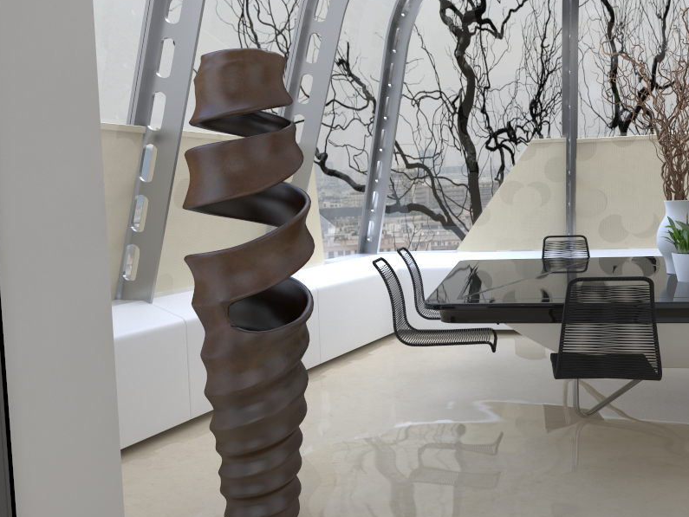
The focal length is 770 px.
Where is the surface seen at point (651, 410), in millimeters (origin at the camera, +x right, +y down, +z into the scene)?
(1754, 872, 4404)

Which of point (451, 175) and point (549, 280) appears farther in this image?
point (451, 175)

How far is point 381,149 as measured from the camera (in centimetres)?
728

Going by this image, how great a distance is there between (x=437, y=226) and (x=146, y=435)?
13.5 feet

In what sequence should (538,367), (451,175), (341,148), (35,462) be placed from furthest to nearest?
(451,175), (341,148), (538,367), (35,462)

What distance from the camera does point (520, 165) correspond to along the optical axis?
703cm

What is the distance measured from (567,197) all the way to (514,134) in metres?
0.76

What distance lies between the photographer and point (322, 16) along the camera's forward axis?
19.0 feet

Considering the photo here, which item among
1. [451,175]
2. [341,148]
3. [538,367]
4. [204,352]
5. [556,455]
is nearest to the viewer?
[204,352]

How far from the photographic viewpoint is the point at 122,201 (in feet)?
14.2

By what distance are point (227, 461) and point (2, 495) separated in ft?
3.16

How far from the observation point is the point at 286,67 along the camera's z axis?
5.55m

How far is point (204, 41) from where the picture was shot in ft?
15.4

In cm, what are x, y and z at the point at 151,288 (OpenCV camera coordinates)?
(-111, 17, 442)

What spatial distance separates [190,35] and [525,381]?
3079 millimetres

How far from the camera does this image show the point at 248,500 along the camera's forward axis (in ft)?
9.41

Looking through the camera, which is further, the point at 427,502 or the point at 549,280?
the point at 549,280

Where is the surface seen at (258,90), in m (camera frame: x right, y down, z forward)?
(-0.31, -0.60, 2.75)

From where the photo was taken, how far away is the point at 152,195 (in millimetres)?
4363

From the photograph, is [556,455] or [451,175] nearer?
[556,455]

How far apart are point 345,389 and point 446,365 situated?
0.99m

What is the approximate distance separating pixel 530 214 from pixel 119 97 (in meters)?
4.24

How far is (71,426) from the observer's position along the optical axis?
2.32m
